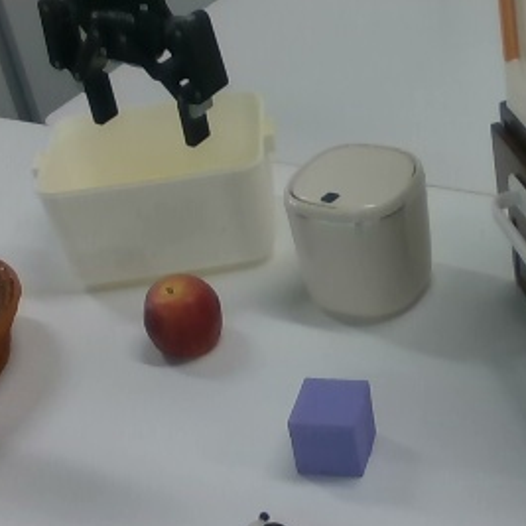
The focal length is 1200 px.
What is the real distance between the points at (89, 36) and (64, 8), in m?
0.040
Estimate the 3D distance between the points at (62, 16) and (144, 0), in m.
0.097
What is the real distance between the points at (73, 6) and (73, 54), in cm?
9.4
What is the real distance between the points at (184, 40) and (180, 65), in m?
0.040
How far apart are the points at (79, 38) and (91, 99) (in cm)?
4.7
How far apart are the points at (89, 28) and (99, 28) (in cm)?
0.7
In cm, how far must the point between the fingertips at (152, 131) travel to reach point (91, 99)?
5.3
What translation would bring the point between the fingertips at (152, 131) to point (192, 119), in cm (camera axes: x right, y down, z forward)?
3.7, -0.5, -4.1
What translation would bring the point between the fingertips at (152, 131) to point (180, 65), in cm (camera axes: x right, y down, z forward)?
3.1, -4.2, -5.4
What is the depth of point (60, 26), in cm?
89.1
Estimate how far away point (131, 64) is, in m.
0.871
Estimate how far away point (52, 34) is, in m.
0.896
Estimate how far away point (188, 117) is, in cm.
87.4
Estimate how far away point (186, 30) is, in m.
0.823
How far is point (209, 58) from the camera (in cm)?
84.6
